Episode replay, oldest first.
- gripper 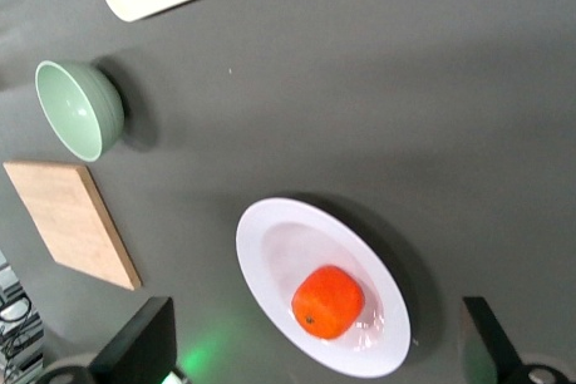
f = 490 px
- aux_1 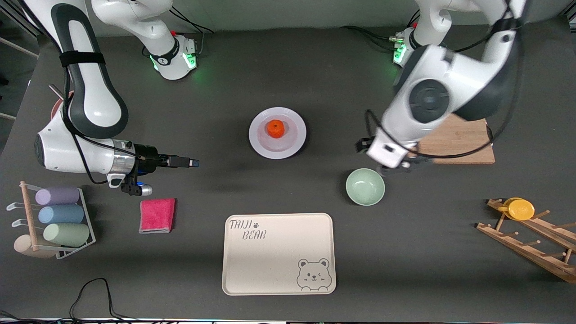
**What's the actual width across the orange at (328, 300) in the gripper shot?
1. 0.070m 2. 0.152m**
1. 0.070m

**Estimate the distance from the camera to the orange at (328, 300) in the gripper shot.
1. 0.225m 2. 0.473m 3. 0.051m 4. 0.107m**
2. 0.473m

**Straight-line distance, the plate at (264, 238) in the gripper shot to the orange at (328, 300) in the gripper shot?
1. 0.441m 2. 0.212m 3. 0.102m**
3. 0.102m

